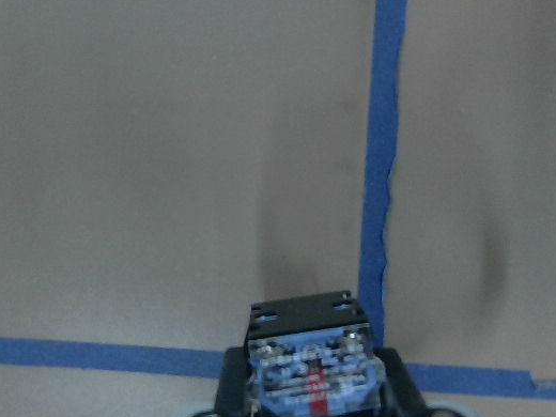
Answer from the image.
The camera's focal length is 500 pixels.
Operator: Quick one: depth of the point at (138, 200)?
A: 4 cm
B: 2 cm
C: 17 cm
D: 8 cm
Robot: C
Operator: The point at (389, 199) and the point at (527, 291): distance?
A: 3 cm
B: 2 cm
C: 5 cm
D: 9 cm
Robot: C
Operator: How much distance separates the camera from the point at (515, 105)?
A: 8 cm
B: 16 cm
Robot: B
